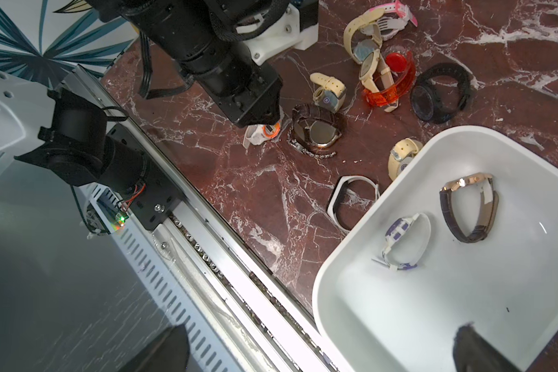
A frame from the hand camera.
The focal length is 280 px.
how far should the hand go to the side and up or down to be in front of the storage box at (418, 345)
Roughly is fine.
Answer: Translate 10 cm right and 18 cm down.
How much more must the gripper move forward for its fingers to be level with the storage box at (418, 345)? Roughly is fine.
Answer: Roughly 12 cm ahead of the tips.
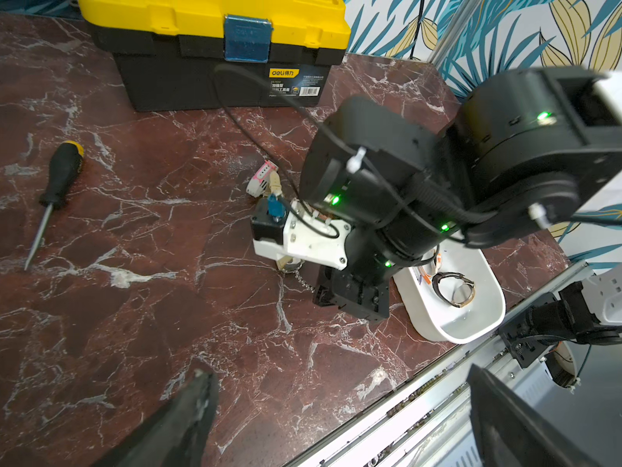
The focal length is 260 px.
How much more must the gripper move forward for its fingers to be level with the storage box at (476, 329)? Roughly is fine.
Answer: Roughly 23 cm ahead of the tips.
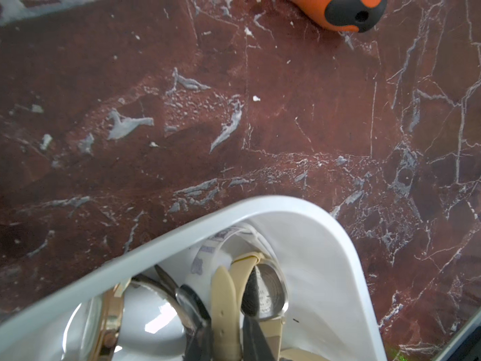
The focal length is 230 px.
How much more must the gripper move forward for its fingers to be level with the orange-handled screwdriver at (349, 13)? Roughly is fine.
Answer: Roughly 13 cm ahead of the tips.
